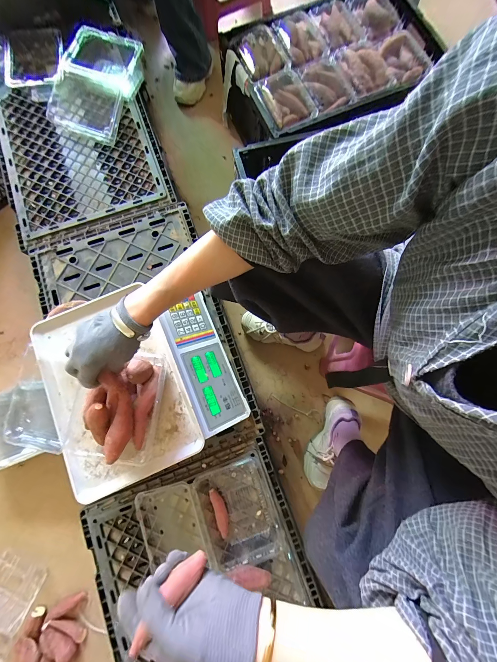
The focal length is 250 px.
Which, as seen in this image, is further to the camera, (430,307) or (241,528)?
(241,528)

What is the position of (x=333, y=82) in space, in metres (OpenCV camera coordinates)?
(0.244, -0.706, 0.689)

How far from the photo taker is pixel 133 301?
323mm

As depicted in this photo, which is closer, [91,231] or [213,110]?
[91,231]

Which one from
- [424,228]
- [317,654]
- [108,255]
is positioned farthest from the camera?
[108,255]

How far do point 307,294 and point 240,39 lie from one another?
0.858 meters

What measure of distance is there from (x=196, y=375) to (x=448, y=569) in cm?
42.7

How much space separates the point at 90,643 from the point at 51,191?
1.185 metres

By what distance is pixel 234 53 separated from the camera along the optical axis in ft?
2.291

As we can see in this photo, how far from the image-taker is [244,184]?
265 mm

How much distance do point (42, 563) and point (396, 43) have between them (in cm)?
176.0

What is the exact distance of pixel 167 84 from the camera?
945 mm

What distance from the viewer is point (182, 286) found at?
0.319 m

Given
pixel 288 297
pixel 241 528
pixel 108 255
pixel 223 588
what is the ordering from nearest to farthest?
pixel 223 588, pixel 288 297, pixel 241 528, pixel 108 255

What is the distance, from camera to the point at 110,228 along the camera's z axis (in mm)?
638

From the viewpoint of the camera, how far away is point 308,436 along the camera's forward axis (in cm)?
75.7

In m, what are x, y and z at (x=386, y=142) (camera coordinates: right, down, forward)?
(0.101, -0.137, 0.176)

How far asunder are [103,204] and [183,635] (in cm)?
79.2

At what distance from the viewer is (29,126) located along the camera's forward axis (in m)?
0.692

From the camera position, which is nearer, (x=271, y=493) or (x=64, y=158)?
(x=271, y=493)

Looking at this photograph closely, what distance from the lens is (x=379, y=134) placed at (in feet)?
0.586

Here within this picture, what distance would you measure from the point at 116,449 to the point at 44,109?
917 millimetres

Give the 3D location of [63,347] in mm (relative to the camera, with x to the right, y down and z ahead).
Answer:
(-354, 32, 496)
